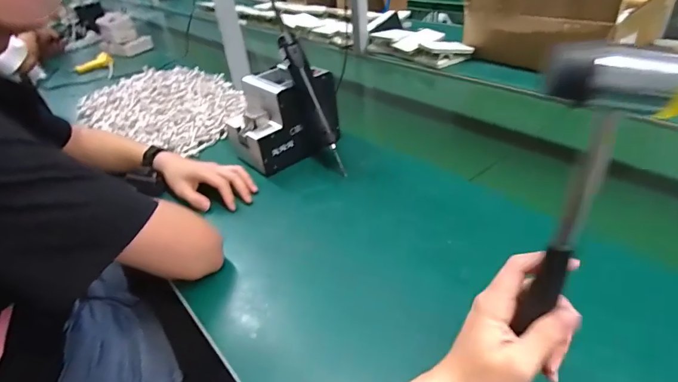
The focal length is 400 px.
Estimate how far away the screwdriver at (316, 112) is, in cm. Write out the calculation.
Opposite edges: (287, 31), (342, 175)
Physical span across the line of sight: about 26.9 cm
Span in the image = sqrt((342 - 287)^2 + (175 - 31)^2) = 154 px
Distance = focal length * physical span / span in the image = 400 * 26.9 / 154 = 69.9 cm
